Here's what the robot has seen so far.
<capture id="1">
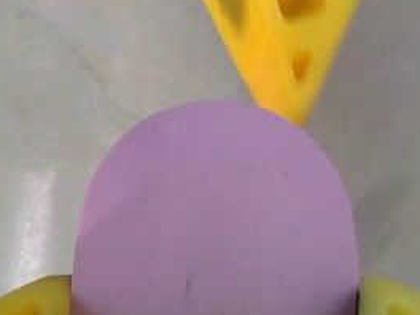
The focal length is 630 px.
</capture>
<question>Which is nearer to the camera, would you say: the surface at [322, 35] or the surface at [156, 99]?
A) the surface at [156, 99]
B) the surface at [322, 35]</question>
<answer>B) the surface at [322, 35]</answer>
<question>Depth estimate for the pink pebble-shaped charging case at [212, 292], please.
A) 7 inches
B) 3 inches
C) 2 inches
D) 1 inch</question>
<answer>B) 3 inches</answer>
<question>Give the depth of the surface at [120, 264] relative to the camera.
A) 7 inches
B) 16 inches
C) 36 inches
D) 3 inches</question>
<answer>D) 3 inches</answer>
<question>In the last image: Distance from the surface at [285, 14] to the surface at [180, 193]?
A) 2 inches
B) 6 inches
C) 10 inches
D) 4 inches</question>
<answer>A) 2 inches</answer>
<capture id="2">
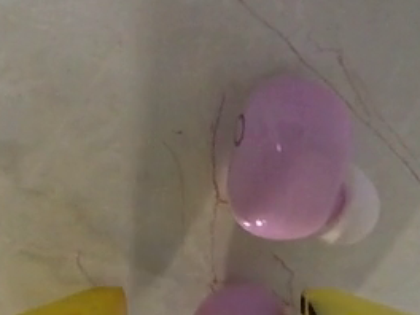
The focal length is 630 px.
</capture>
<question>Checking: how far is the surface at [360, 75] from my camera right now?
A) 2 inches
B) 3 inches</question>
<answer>B) 3 inches</answer>
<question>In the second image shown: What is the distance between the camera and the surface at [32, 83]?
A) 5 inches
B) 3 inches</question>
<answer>B) 3 inches</answer>
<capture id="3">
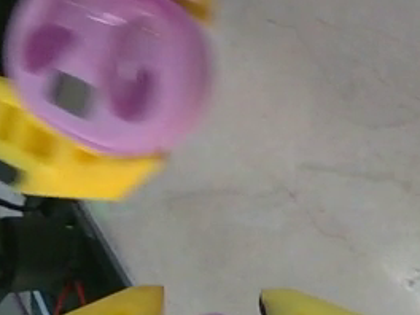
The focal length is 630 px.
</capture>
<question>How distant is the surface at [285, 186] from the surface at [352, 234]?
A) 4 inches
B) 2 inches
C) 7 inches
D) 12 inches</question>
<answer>B) 2 inches</answer>
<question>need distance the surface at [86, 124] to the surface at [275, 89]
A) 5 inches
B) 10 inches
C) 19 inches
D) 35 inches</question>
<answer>B) 10 inches</answer>
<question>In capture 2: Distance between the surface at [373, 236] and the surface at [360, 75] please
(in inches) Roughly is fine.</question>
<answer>1 inch</answer>
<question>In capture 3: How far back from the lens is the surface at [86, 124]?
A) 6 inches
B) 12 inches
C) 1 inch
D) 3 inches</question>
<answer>A) 6 inches</answer>
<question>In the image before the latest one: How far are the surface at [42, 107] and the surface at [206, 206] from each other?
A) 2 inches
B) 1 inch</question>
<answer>B) 1 inch</answer>
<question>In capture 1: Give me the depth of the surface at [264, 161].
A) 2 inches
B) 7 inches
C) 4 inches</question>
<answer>C) 4 inches</answer>
